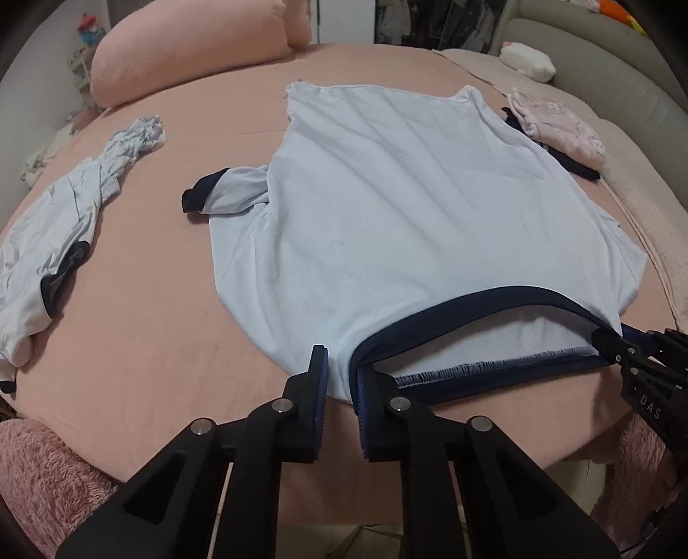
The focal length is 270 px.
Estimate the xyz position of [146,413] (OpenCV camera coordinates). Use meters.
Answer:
(-0.111, 0.074, 0.108)

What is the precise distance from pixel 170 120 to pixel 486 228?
53.7 centimetres

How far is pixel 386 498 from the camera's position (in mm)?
93

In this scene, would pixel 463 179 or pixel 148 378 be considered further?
pixel 463 179

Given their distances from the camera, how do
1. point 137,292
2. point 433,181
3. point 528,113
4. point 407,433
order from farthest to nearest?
point 528,113 → point 433,181 → point 137,292 → point 407,433

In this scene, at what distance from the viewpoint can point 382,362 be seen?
125 millimetres

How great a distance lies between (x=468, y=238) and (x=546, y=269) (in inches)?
2.74

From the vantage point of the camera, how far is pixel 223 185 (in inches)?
6.92

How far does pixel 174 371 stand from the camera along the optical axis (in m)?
0.124

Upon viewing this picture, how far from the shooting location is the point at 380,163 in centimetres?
20.7

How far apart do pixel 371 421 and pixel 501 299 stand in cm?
10.4

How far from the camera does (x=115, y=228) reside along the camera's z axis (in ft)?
0.629

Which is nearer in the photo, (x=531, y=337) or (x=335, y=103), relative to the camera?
(x=531, y=337)

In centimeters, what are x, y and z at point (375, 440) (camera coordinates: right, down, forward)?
(1.1, 4.5, 6.7)

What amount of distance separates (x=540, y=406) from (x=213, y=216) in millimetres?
265

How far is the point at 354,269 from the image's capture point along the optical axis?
149 mm

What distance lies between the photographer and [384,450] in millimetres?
65

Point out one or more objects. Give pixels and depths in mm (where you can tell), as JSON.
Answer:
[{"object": "pink pillow", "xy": [189, 56]}, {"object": "crumpled pale garment", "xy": [65, 224]}, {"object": "folded pink garment", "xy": [559, 129]}, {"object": "pink bed", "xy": [129, 344], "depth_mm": 130}, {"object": "navy collar", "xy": [473, 301], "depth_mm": 126}, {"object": "white plush", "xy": [527, 62]}]
